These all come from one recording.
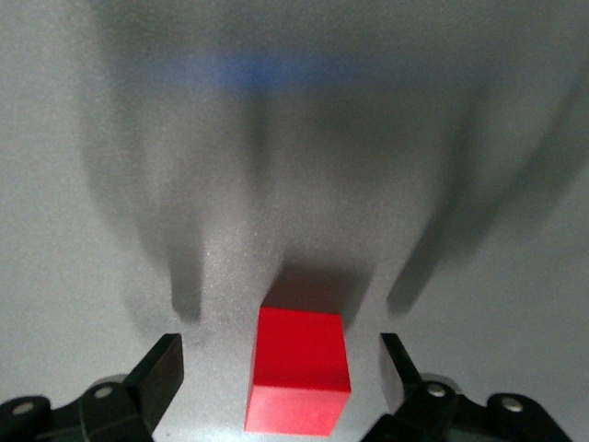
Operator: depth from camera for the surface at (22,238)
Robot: Around 12.6 cm.
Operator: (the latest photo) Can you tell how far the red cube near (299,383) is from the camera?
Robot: Around 12.2 cm.
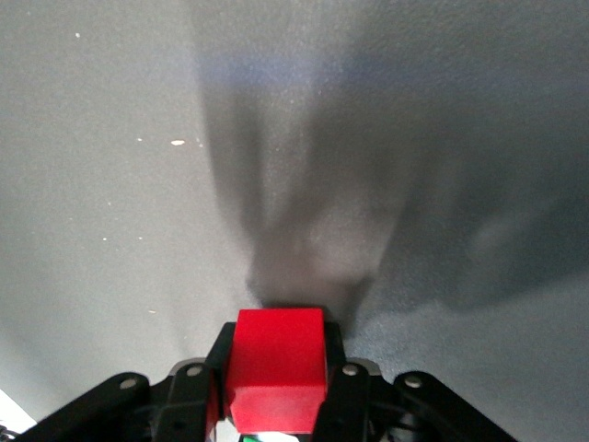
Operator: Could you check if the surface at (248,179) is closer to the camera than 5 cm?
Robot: No.
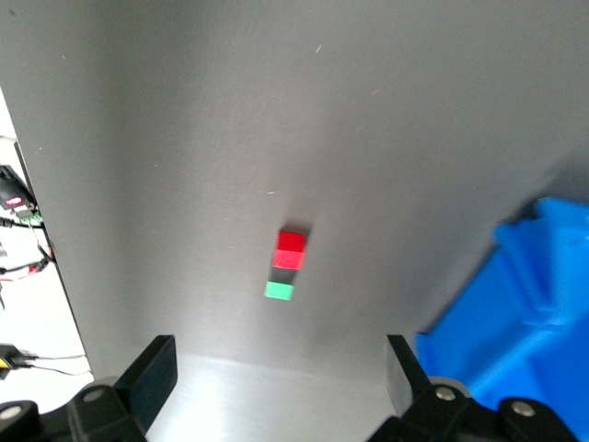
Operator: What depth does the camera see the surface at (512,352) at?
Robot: Around 39.6 cm.
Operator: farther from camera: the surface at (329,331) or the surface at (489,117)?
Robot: The surface at (329,331).
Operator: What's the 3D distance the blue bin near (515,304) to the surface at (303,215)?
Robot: Around 26.7 cm.
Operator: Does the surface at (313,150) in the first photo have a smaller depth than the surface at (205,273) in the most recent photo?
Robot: Yes.
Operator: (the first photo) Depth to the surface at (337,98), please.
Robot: Around 9.8 cm.
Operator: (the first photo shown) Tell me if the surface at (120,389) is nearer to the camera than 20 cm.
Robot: Yes.
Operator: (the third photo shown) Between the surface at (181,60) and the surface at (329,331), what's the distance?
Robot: Around 48.7 cm.
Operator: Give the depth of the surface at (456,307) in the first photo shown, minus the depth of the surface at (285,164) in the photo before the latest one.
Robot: 3.7 cm.
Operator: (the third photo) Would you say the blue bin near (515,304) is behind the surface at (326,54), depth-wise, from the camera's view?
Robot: Yes.
